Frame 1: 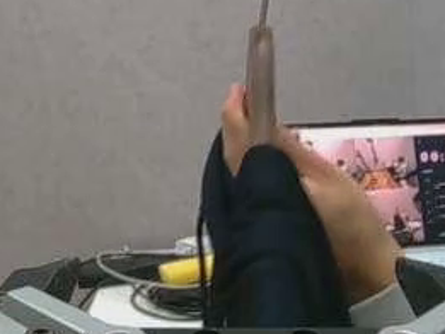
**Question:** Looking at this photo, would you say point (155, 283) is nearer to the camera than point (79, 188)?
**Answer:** Yes

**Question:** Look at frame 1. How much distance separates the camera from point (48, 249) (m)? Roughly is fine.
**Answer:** The depth is 1.4 m.

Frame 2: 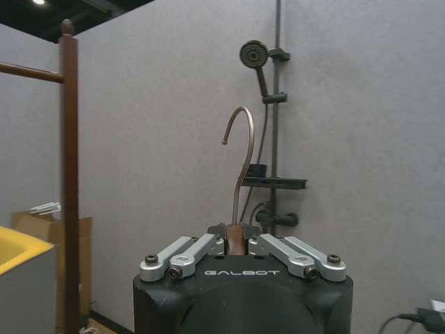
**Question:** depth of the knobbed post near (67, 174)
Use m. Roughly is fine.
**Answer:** The camera is 0.7 m from the knobbed post near (67, 174).

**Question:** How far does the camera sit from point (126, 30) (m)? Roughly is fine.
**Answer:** The camera is 1.8 m from point (126, 30).

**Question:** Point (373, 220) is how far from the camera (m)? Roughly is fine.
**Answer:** Roughly 1.0 m from the viewpoint.

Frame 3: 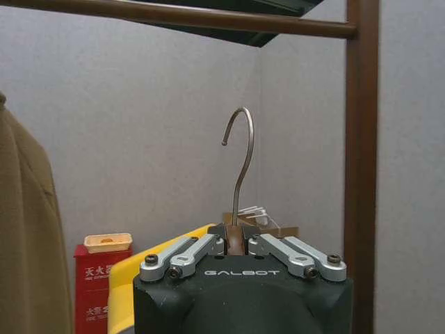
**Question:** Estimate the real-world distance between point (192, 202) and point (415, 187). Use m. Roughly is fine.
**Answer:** Roughly 1.5 m in a straight line.

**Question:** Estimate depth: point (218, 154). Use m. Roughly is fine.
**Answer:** Somewhere near 2.2 m.

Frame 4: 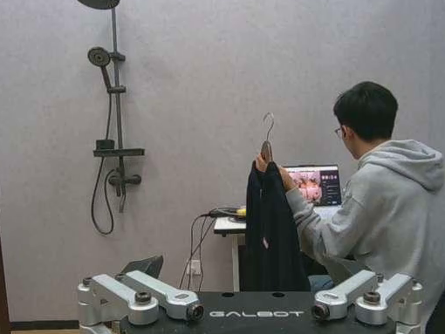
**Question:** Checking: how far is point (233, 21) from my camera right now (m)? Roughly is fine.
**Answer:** Estimated at 2.0 m.

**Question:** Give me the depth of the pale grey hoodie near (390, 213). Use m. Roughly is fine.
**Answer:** Approximately 1.0 m.

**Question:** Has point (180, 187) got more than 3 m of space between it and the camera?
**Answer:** No

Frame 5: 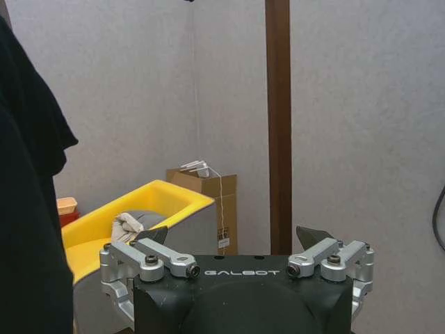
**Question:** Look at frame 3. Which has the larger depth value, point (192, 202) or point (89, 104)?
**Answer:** Looks like point (192, 202).

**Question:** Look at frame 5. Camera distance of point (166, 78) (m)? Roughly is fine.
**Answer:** Depth: 1.6 m.

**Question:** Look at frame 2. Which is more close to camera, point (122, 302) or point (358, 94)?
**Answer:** Point (358, 94) is nearer the lens.

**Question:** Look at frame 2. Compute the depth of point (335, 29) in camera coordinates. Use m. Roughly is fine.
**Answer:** Close to 1.1 m.

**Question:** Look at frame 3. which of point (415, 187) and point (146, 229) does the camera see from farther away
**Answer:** I'd go with point (146, 229).

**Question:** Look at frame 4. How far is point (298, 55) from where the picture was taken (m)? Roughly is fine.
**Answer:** Somewhere near 2.0 m.

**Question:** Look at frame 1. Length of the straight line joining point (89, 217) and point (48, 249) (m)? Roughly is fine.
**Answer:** It comes to 0.1 m.

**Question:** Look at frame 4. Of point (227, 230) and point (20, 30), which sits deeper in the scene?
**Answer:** That would be point (20, 30).

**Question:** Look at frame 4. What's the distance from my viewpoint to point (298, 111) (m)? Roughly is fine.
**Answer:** That's 2.0 m.

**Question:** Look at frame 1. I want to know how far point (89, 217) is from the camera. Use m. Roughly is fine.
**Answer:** The depth is 1.4 m.

